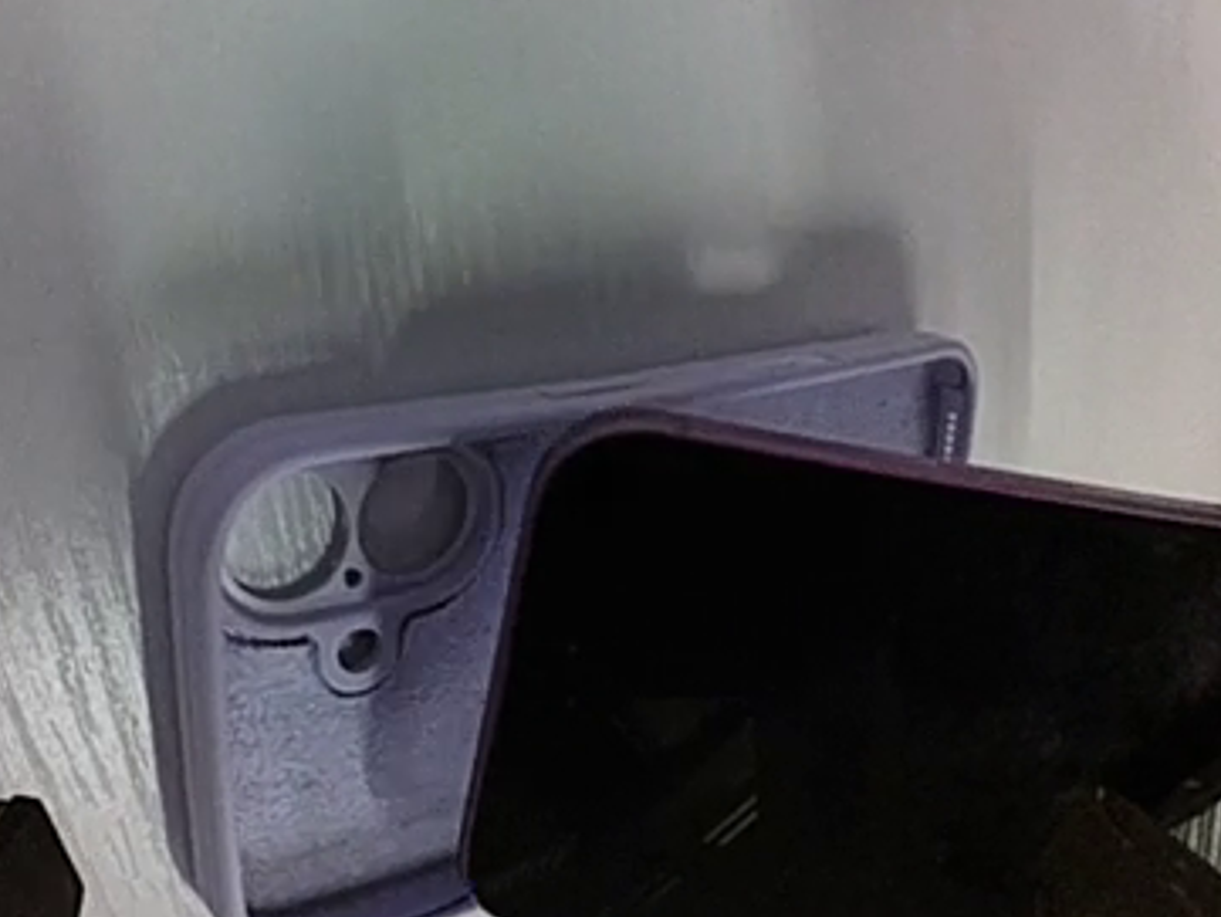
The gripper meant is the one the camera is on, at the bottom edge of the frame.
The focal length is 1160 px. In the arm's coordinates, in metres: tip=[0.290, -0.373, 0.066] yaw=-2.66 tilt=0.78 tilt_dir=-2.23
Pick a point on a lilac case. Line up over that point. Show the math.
Lilac case: at (333, 668)
Spot straight below the gripper: (250, 674)
Error right in the picture ≈ 0.012 m
Error up in the picture ≈ -0.003 m
Picture right, in the arm's axes = (cos(yaw), sin(yaw)) = (cos(-2.66), sin(-2.66)) = (-0.886, -0.463)
Picture up, in the arm's axes = (-sin(yaw), cos(yaw)) = (0.463, -0.886)
Move = error right · picture right + error up · picture up = 0.012 · (-0.886, -0.463) + (-0.003) · (0.463, -0.886) = (-0.012, -0.003) m
Goal = tip + move = (0.290, -0.373) + (-0.012, -0.003) = (0.278, -0.376) m
Length of the move = √((-0.012)² + (-0.003)²) = 0.012 m
Lined up already (within 0.02 m)? 0.012 < 0.02, so yes
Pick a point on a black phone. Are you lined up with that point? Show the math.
Black phone: at (813, 681)
Spot straight below the gripper: (250, 674)
Error right in the picture ≈ 0.046 m
Error up in the picture ≈ 0.002 m
Picture right, in the arm's axes = (cos(yaw), sin(yaw)) = (cos(-2.66), sin(-2.66)) = (-0.886, -0.463)
Picture up, in the arm's axes = (-sin(yaw), cos(yaw)) = (0.463, -0.886)
Move = error right · picture right + error up · picture up = 0.046 · (-0.886, -0.463) + 0.002 · (0.463, -0.886) = (-0.040, -0.023) m
Goal = tip + move = (0.290, -0.373) + (-0.040, -0.023) = (0.250, -0.396) m
Length of the move = √((-0.040)² + (-0.023)²) = 0.046 m
Lined up (within 0.02 m)? 0.046 ≥ 0.02, so no
